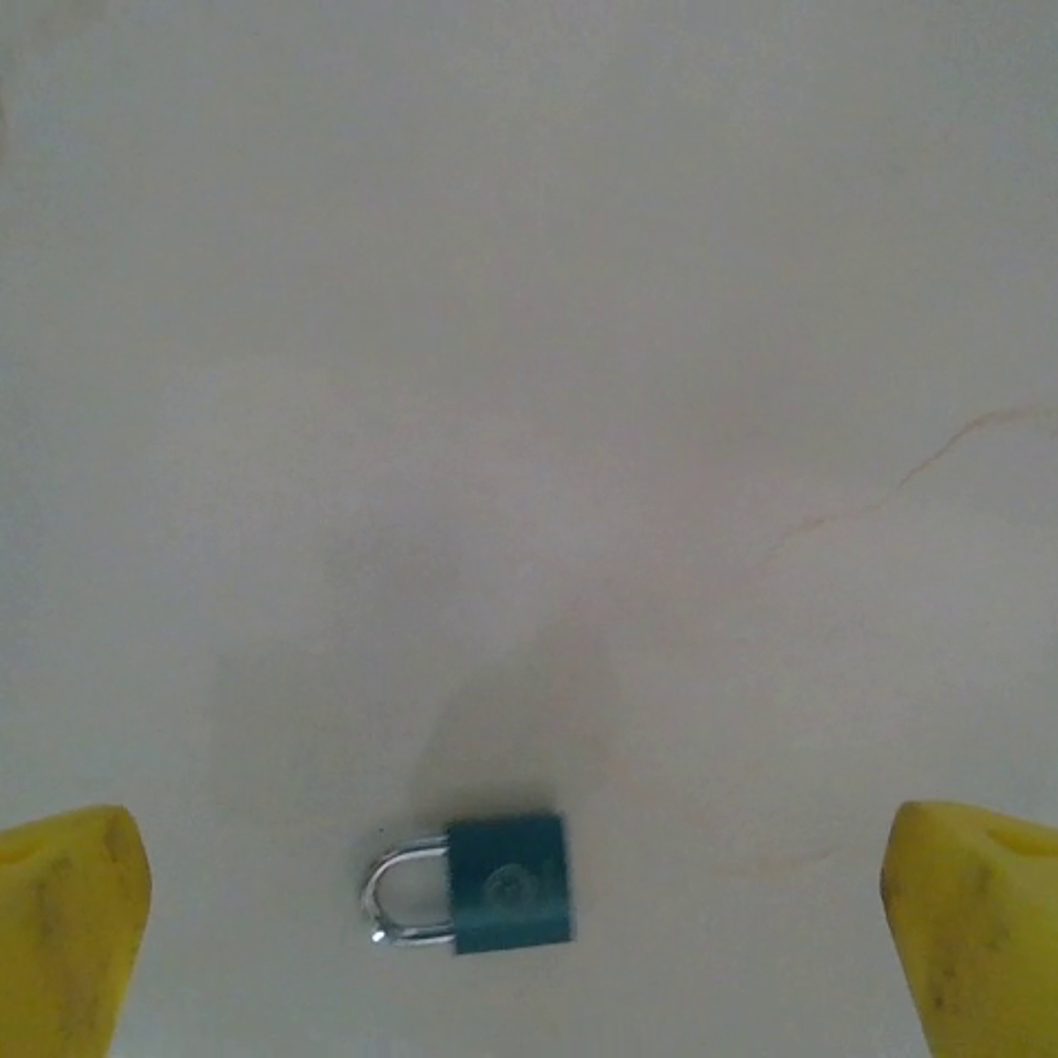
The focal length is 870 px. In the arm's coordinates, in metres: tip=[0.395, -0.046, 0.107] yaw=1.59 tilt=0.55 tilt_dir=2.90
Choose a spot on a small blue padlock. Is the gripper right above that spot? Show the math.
Small blue padlock: at (510, 884)
Spot straight below the gripper: (448, 733)
Gap right in the picture ≈ 0.011 m
Gap up in the picture ≈ -0.029 m
Picture right, in the arm's axes = (cos(yaw), sin(yaw)) = (cos(1.59), sin(1.59)) = (-0.019, 1.000)
Picture up, in the arm's axes = (-sin(yaw), cos(yaw)) = (-1.000, -0.019)
Move = gap right × picture right + gap up × picture up = 0.011 × (-0.019, 1.000) + (-0.029) × (-1.000, -0.019) = (0.029, 0.012) m
Target = tip + move = (0.395, -0.046) + (0.029, 0.012) = (0.424, -0.034) m
Distance to move = √(0.029² + 0.012²) = 0.031 m
Lined up (within 0.02 m)? 0.031 ≥ 0.02, so no
